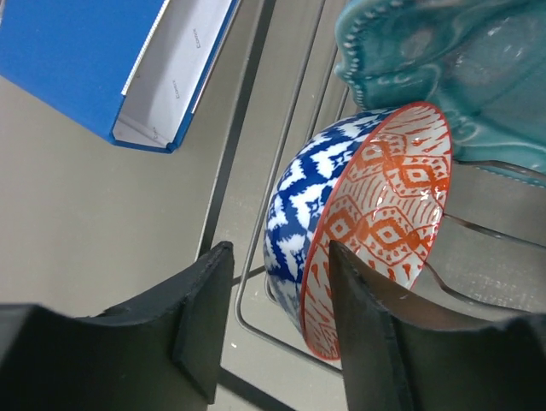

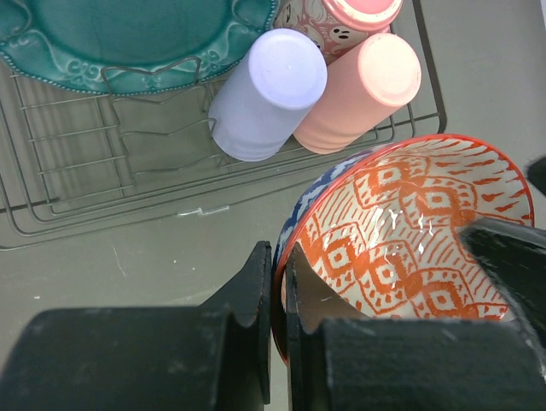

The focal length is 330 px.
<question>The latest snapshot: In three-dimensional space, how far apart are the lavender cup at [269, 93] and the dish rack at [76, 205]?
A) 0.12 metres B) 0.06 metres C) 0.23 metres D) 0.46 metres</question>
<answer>C) 0.23 metres</answer>
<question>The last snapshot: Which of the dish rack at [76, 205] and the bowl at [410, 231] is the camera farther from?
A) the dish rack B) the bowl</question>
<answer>A) the dish rack</answer>
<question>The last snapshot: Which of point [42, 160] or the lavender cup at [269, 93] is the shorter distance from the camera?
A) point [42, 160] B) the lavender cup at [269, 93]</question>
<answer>B) the lavender cup at [269, 93]</answer>
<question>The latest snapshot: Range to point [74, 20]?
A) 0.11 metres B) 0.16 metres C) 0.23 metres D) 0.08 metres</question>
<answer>C) 0.23 metres</answer>
